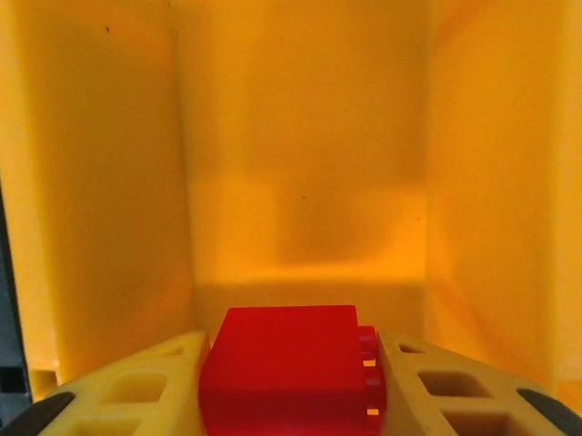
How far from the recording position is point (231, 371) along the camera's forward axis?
0.071m

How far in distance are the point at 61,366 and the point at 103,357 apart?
0.012 m

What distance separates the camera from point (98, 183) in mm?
89

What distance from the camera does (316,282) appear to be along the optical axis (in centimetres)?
14.1

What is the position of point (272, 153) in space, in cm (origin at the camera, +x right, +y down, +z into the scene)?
(-0.5, -2.5, 13.5)

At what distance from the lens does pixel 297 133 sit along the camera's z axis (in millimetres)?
133

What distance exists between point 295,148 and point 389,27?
0.053 metres

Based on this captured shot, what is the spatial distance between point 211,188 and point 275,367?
0.272ft

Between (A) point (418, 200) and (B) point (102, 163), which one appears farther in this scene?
(A) point (418, 200)

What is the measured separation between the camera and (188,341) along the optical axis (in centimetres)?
8.1

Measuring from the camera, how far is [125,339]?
97mm

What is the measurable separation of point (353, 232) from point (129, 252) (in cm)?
7.9

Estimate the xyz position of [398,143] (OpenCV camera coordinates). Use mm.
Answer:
(41, -28, 130)

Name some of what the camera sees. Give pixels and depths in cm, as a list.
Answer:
- red brick (286, 368): 7.2 cm

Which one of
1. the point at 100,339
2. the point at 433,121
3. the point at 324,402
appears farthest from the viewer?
the point at 433,121

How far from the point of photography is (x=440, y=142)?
12.4cm

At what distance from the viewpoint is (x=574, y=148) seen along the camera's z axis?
0.071m

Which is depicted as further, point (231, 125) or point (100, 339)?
point (231, 125)
